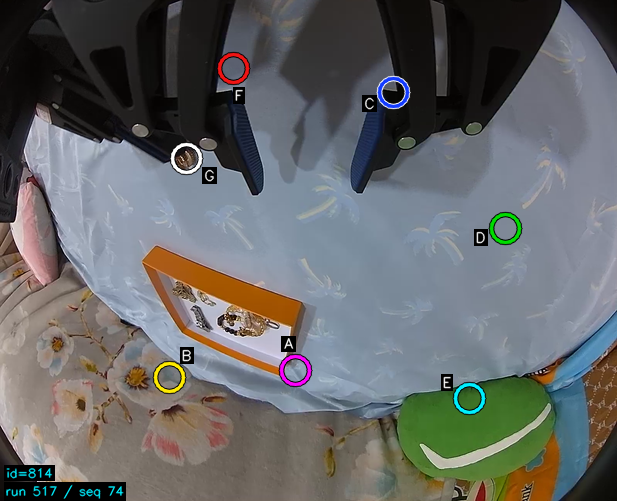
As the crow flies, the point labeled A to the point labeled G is 14.6 inches.
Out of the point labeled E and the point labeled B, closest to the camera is the point labeled E.
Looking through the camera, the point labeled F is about 4.1 inches away.
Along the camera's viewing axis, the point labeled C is 2.5 inches out.
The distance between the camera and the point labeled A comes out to 15.2 inches.
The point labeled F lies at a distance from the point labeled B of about 23.4 inches.
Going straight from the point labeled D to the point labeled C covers 5.0 inches.
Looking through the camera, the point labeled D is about 4.8 inches away.
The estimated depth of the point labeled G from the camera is 6.2 inches.
